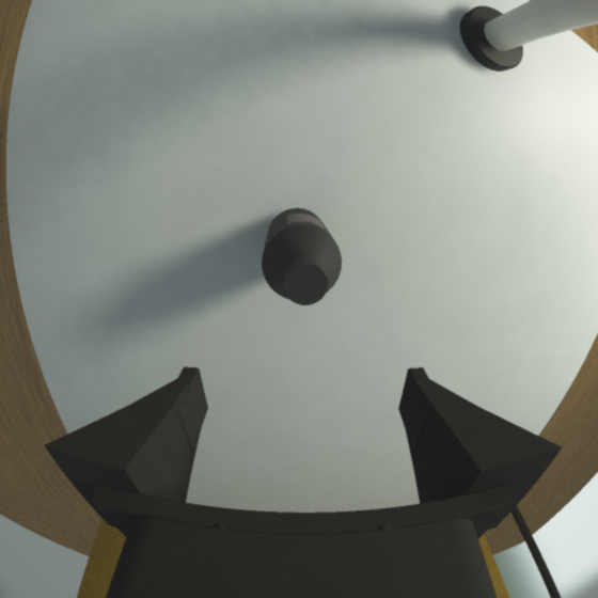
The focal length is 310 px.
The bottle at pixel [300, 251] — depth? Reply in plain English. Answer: It's about 219 mm away.
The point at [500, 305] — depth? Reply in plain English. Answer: It's about 390 mm away.
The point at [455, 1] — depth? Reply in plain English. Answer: It's about 216 mm away.
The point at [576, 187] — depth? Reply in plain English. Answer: It's about 315 mm away.
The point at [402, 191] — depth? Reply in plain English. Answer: It's about 322 mm away.
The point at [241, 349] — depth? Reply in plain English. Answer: It's about 396 mm away.
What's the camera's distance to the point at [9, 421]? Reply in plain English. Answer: 1301 mm.
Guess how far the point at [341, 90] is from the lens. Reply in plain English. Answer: Around 273 mm.
